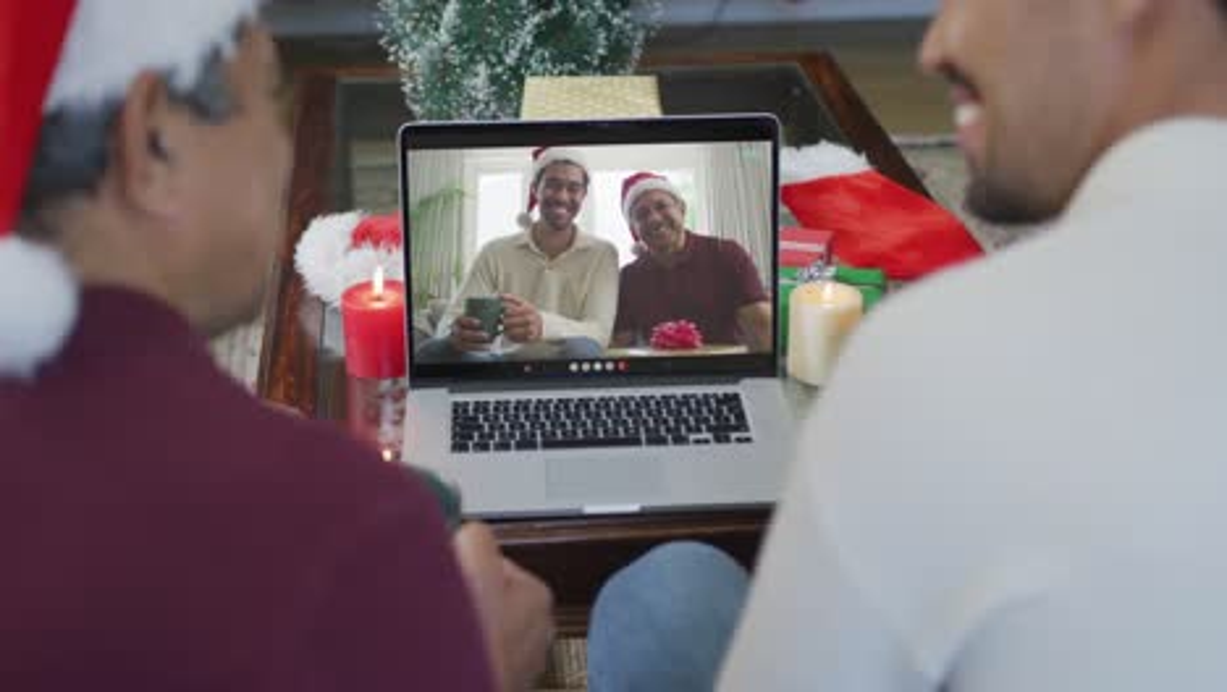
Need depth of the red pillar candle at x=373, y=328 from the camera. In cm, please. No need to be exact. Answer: The camera is 232 cm from the red pillar candle at x=373, y=328.
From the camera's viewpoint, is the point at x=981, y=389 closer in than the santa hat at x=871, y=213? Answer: yes
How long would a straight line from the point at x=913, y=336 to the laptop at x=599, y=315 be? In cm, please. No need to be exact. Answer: About 78 cm.
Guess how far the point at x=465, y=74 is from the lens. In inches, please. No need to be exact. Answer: Somewhere near 110 in.
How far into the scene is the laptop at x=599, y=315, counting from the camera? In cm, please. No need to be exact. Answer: 232 cm from the camera.
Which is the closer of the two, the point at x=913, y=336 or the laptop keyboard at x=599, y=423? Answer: It looks like the point at x=913, y=336 is nearer.
